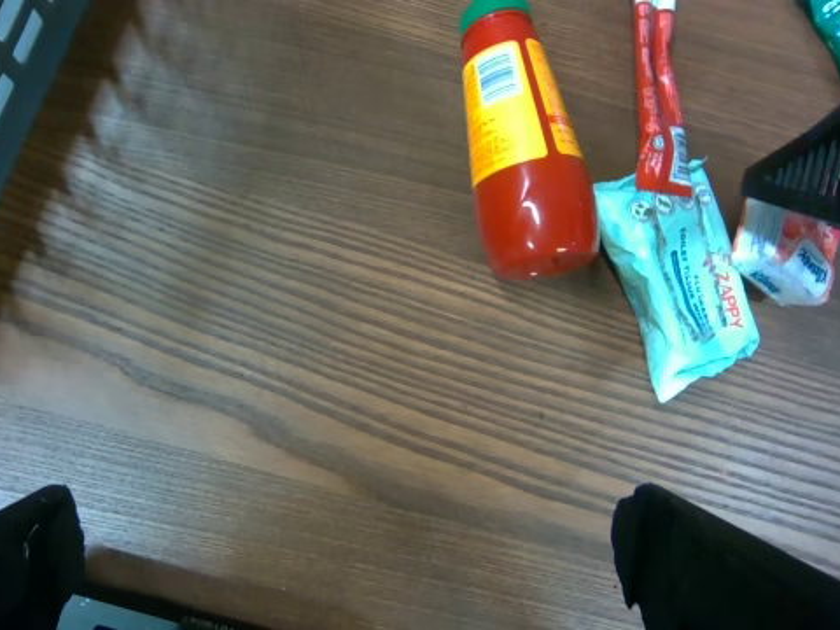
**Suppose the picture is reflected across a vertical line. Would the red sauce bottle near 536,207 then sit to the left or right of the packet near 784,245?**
right

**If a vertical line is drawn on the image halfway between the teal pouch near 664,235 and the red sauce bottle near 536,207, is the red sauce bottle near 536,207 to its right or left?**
left

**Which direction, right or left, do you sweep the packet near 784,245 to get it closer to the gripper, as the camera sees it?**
left

